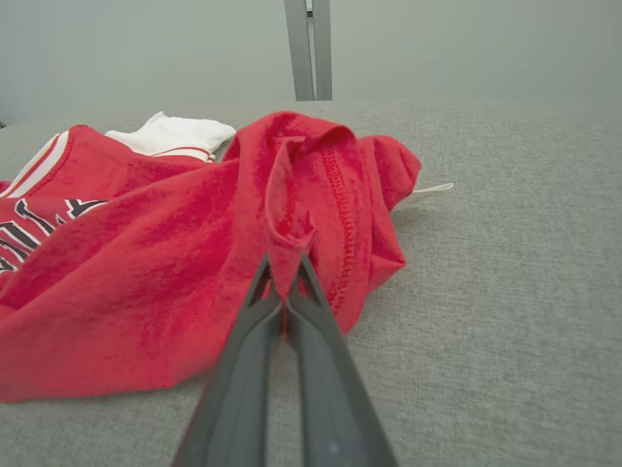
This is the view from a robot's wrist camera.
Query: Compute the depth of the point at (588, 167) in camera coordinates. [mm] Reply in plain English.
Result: The range from the camera to the point at (588, 167) is 226 millimetres.
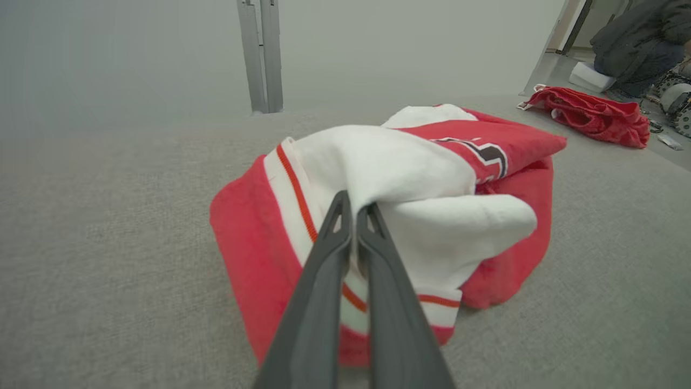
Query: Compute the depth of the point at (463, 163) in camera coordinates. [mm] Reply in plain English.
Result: The range from the camera to the point at (463, 163) is 117 millimetres.
